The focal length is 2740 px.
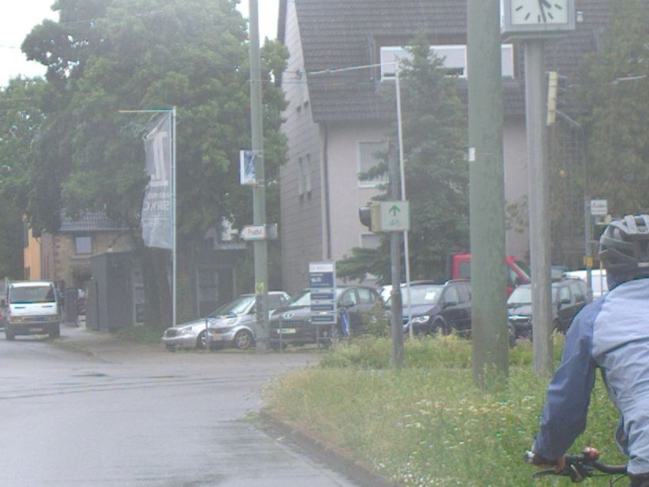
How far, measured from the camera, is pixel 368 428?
23.5m

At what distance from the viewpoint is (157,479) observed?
22.1 metres

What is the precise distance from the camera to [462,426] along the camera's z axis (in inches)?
803

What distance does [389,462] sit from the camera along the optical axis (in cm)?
2109

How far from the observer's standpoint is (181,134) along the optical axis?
7998 centimetres

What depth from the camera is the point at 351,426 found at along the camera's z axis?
26.7m

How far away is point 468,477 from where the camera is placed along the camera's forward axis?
1800cm

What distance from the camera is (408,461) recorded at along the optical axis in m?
20.6

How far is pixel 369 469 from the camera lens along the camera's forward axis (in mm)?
21884
